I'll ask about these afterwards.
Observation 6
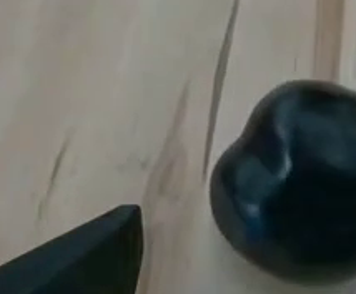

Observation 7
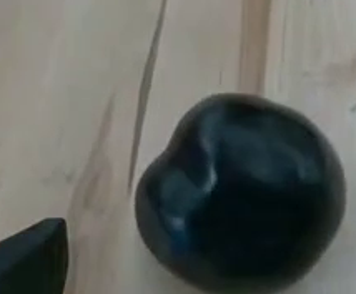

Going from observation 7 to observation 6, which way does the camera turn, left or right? left
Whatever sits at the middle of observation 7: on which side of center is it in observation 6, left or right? right
